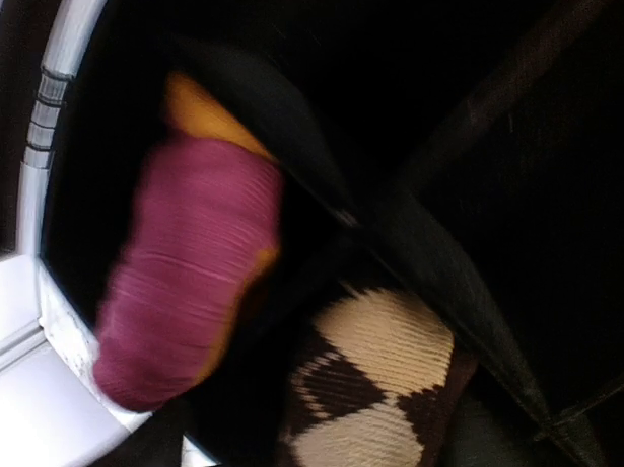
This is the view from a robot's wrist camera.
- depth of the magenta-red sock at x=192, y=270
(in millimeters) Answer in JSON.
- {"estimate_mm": 80}
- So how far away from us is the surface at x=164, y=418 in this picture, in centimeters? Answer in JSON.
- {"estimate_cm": 8.4}
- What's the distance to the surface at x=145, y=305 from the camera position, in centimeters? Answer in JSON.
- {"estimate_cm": 7.6}
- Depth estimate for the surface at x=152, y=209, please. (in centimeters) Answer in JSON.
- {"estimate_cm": 8.3}
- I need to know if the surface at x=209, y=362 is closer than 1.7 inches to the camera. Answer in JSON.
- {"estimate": false}
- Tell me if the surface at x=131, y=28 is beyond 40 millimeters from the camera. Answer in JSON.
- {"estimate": true}
